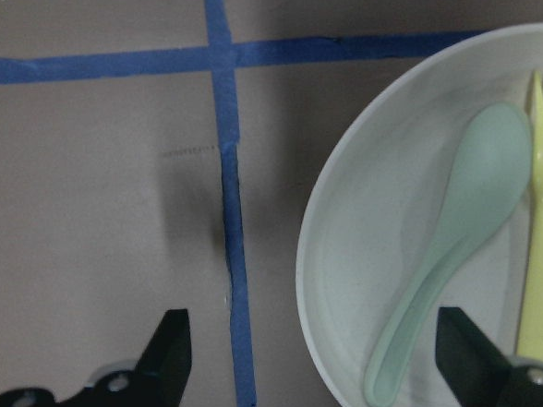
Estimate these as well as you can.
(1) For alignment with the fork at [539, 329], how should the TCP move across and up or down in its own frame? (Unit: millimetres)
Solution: 112 millimetres to the right / 25 millimetres down
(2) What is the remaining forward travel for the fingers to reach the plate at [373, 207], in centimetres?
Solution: 5.6 centimetres
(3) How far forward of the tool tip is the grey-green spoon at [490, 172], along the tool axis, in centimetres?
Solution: 4.4 centimetres
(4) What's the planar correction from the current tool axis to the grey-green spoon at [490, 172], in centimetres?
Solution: 7.9 centimetres to the right / 5.1 centimetres up
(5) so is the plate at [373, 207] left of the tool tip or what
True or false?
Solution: false
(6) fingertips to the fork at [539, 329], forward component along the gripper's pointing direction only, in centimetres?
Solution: 4.7 centimetres
